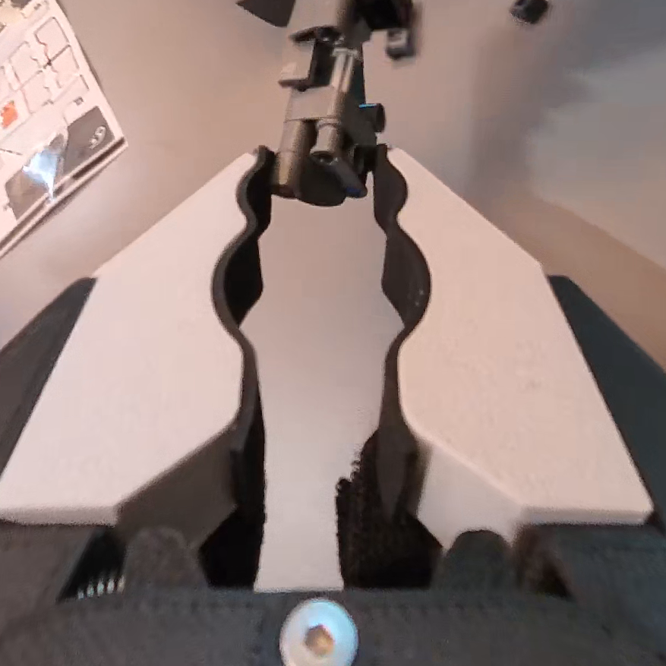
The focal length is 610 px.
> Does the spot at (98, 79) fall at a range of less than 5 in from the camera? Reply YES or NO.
NO
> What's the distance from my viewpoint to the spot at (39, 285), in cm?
About 24.2 cm.
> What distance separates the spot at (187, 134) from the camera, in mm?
Roughly 227 mm from the viewpoint.
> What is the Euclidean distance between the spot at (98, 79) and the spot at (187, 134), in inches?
My estimate is 2.6 in.
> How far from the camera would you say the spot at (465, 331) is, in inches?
The spot at (465, 331) sits about 3.4 in away.
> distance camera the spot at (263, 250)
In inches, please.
It's about 8.0 in away.
